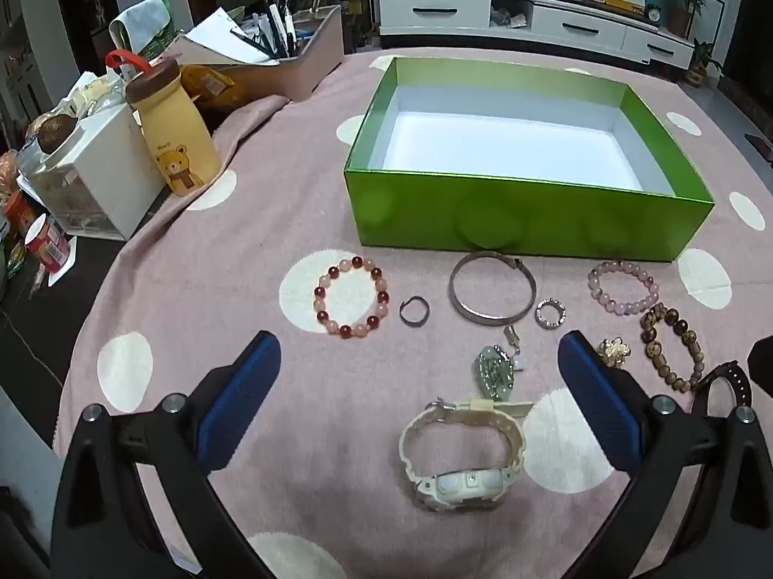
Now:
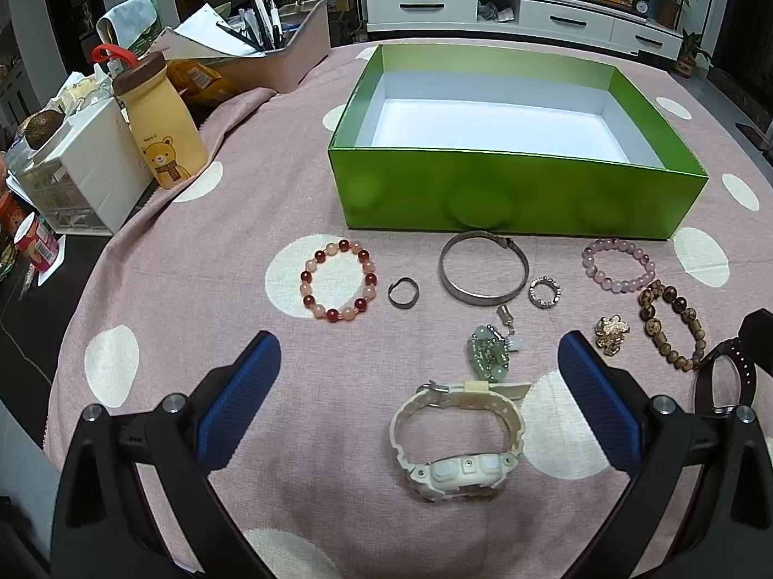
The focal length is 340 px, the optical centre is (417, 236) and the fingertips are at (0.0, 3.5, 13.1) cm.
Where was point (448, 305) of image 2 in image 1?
[457, 324]
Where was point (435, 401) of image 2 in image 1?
[442, 417]
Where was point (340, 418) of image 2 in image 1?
[350, 430]
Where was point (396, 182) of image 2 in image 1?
[409, 202]
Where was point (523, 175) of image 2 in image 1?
[533, 199]
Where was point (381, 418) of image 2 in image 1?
[389, 431]
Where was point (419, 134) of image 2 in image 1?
[431, 155]
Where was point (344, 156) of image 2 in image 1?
[358, 178]
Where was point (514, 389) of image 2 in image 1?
[517, 408]
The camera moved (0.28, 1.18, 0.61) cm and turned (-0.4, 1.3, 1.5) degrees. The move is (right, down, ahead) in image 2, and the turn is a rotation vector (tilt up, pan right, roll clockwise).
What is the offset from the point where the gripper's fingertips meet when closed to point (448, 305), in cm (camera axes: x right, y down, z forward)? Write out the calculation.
Same point in image 1: (457, 324)
Lens distortion: too large to triangulate
Depth ≈ 21.0 cm
Right of the camera = (x − centre x) × depth / focal length = (448 − 417) × 21.0 / 340 = 1.9 cm
Down from the camera = (y − centre y) × depth / focal length = (305 − 236) × 21.0 / 340 = 4.3 cm
From the fingertips = (right, down, depth) − fingertips = (1.9, 4.3, 21.0) − (0.0, 3.5, 13.1) = (1.9, 0.8, 7.9) cm
Between the fingers? no
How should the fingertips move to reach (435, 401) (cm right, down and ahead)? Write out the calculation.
Same point in image 1: (442, 417)
Lens distortion: too large to triangulate
Depth ≈ 16.6 cm
Right of the camera ≈ 1.0 cm
Down from the camera ≈ 8.8 cm
From the fingertips = (right, down, depth) − fingertips = (1.0, 8.8, 16.6) − (0.0, 3.5, 13.1) = (1.0, 5.3, 3.5) cm
Between the fingers? no
